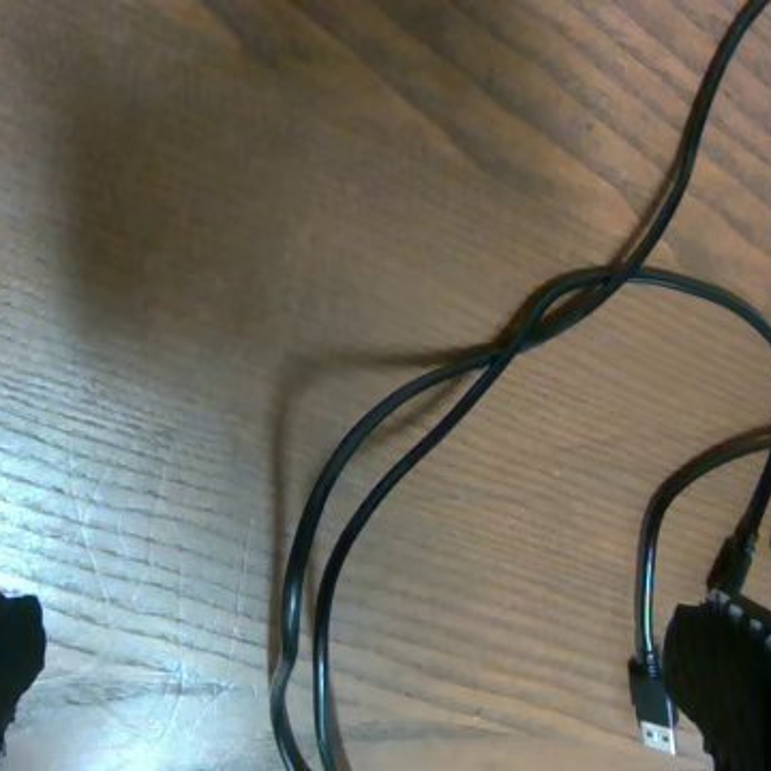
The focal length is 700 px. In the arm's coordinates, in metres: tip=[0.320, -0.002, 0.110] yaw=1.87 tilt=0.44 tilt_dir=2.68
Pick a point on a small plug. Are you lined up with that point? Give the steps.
Small plug: pixel (656, 714)
Going straight down, the gripper lands at: (230, 442)
Gap right in the image ~ 0.160 m
Gap up in the image ~ -0.115 m
Image right, in the arm's axes = (cos(yaw), sin(yaw)) = (cos(1.87), sin(1.87)) = (-0.295, 0.956)
Image up, in the arm's axes = (-sin(yaw), cos(yaw)) = (-0.956, -0.295)
Move = gap right * image right + gap up * image up = 0.160 * (-0.295, 0.956) + (-0.115) * (-0.956, -0.295) = (0.063, 0.187) m
Goal = tip + move = (0.320, -0.002) + (0.063, 0.187) = (0.383, 0.185) m
Length of the move = sqrt(0.063**2 + 0.187**2) = 0.197 m
Lined up (within 0.02 m)? 0.197 >= 0.02, so no
